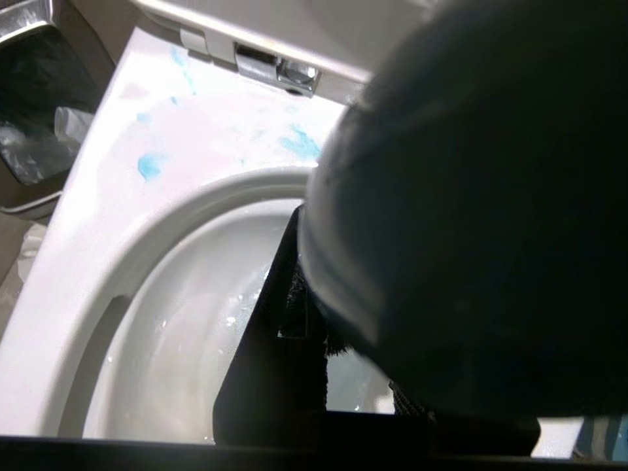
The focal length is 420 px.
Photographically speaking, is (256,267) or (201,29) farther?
(256,267)

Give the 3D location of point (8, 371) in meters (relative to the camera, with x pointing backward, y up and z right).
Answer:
(-0.270, -0.088, -0.197)

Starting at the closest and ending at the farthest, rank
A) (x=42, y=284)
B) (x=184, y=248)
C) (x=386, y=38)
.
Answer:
(x=386, y=38)
(x=42, y=284)
(x=184, y=248)

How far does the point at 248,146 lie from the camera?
302 mm

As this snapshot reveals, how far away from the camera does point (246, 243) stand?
1.267ft

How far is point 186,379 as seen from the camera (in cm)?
40.0

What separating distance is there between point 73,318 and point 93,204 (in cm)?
7.9

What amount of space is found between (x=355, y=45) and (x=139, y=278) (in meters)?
0.232

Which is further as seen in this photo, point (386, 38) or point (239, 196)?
point (239, 196)

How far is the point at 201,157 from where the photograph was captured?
0.985ft

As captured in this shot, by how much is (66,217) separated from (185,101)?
11.6 centimetres

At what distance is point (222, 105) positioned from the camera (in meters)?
0.306

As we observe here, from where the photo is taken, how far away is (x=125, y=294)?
326 mm

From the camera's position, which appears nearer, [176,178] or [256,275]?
[176,178]

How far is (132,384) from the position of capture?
14.13 inches

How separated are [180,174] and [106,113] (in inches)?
2.86

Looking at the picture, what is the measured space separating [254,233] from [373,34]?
0.671ft

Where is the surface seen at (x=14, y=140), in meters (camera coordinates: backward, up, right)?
(-0.463, 0.106, -0.332)

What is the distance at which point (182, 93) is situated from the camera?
30.7cm

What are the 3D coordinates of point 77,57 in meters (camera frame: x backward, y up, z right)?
(-0.465, 0.197, -0.263)

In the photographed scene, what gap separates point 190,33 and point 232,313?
25.5 centimetres

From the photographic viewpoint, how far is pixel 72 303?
280mm

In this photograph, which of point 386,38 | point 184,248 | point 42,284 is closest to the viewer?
point 386,38
